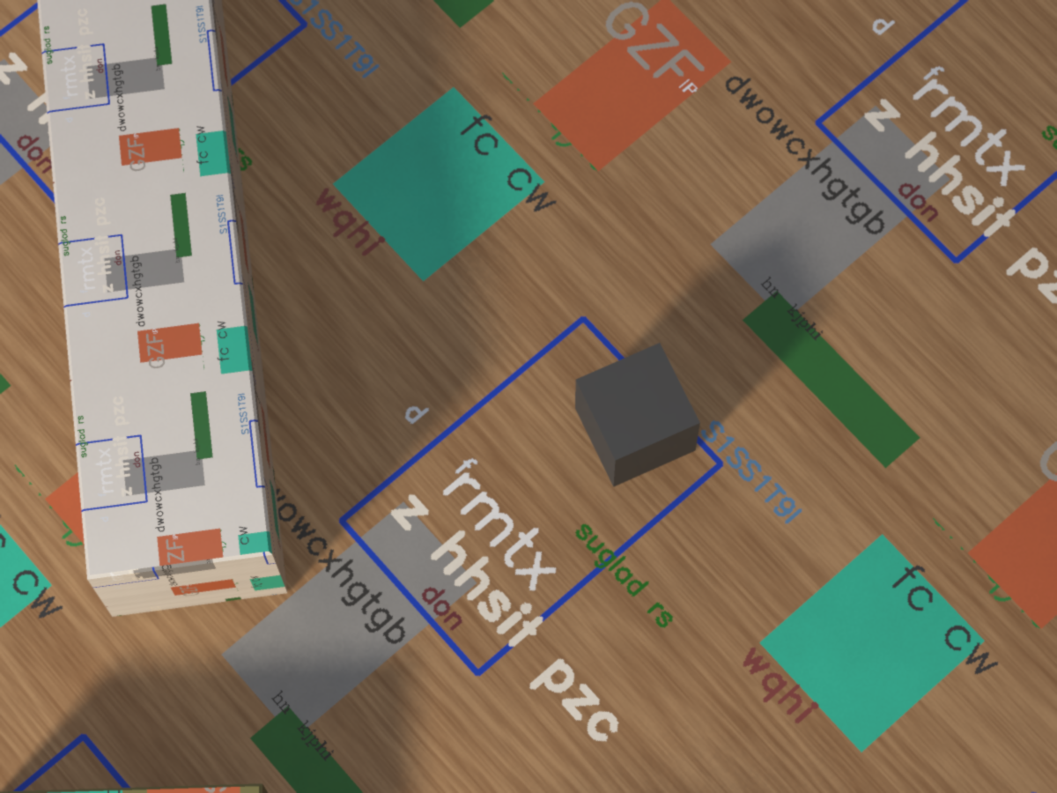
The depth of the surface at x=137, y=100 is seven hundred twenty-eight millimetres.
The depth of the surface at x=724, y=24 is seven hundred seventy-nine millimetres.
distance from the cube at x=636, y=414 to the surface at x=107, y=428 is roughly one hundred forty millimetres
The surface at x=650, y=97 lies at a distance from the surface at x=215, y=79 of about one hundred twenty-eight millimetres.
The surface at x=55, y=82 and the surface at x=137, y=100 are twenty-three millimetres apart.
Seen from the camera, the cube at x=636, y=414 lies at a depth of seven hundred fifteen millimetres.
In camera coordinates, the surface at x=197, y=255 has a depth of seven hundred thirteen millimetres.
